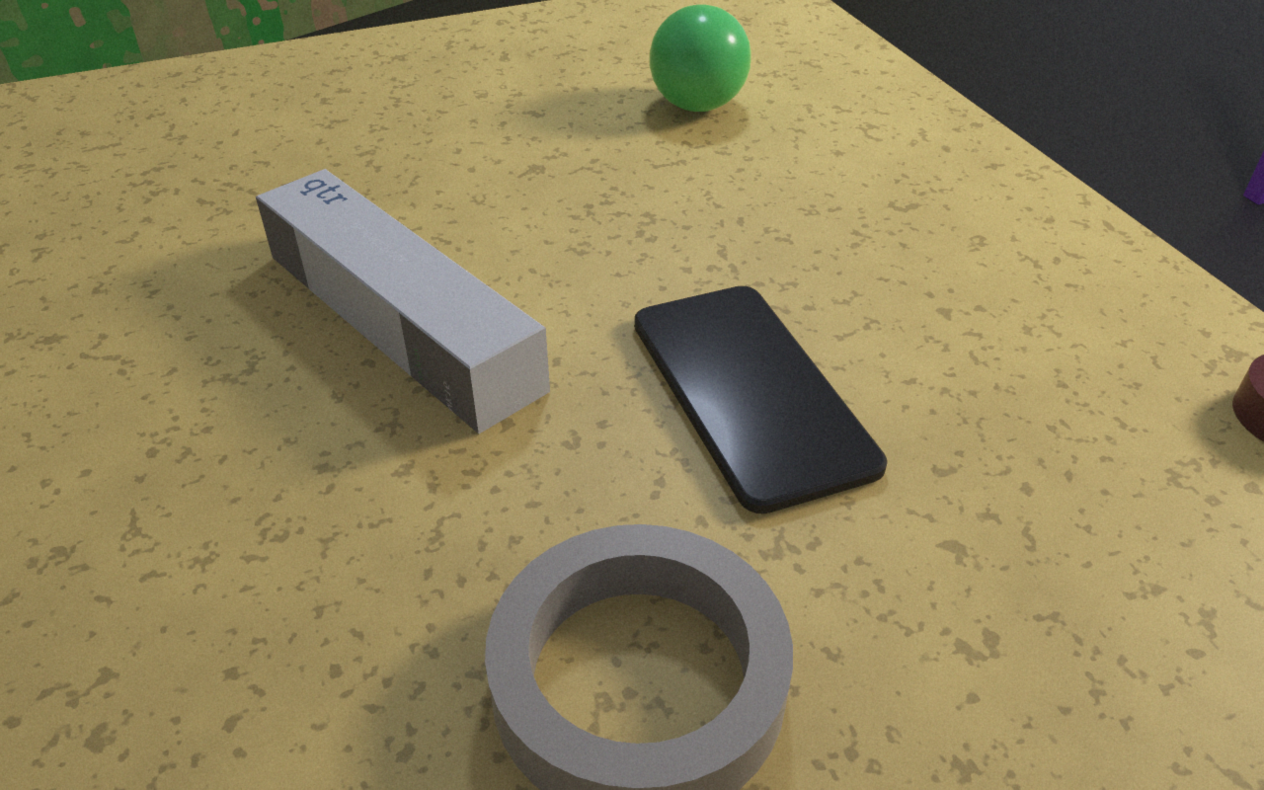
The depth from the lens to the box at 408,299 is 47.3 centimeters.
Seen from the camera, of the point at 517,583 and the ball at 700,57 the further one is the ball at 700,57.
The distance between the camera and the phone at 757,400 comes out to 47.0 centimeters.
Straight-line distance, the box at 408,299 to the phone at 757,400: 16.6 centimeters.
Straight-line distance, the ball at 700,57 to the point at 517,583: 39.7 centimeters.
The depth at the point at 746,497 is 42.8 centimeters.
